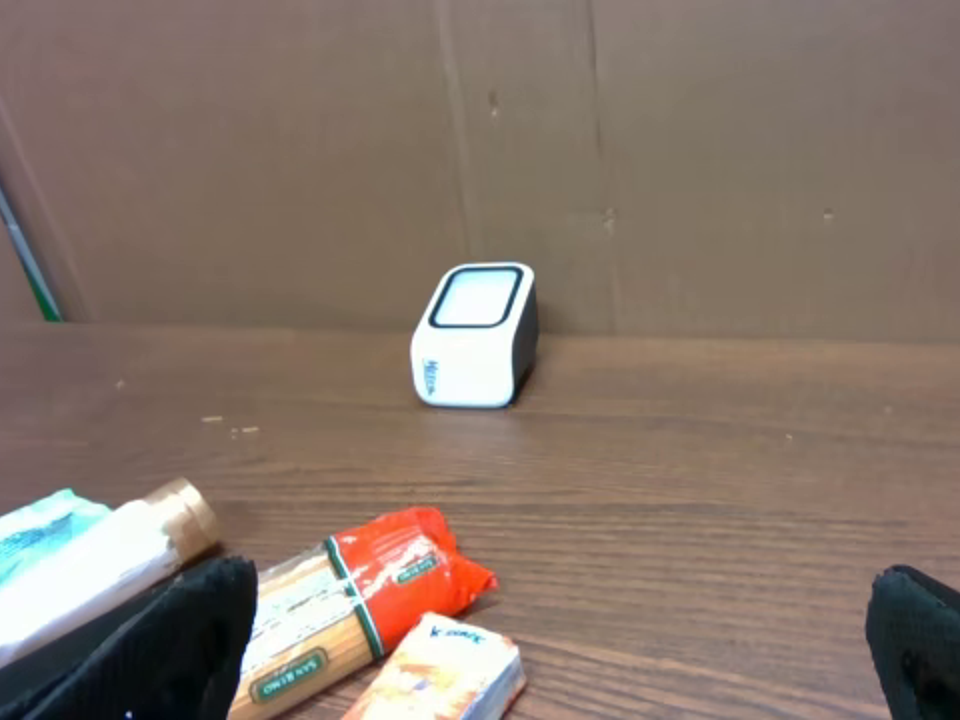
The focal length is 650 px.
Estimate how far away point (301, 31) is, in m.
0.635
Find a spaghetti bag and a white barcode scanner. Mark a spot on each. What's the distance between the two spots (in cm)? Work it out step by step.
Spaghetti bag: at (349, 597), depth: about 31.3 cm
White barcode scanner: at (477, 329), depth: about 53.9 cm
Gap in the image plane: about 14.3 cm
Depth gap = 53.9 - 31.3 = 22.6 cm
Straight-line distance = sqrt(gap in the image plane^2 + depth gap^2) = sqrt(14.3^2 + 22.6^2) = 26.7 cm
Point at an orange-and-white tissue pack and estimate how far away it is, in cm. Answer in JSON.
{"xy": [451, 679], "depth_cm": 27.1}
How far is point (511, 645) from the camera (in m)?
0.289
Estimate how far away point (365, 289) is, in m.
0.746
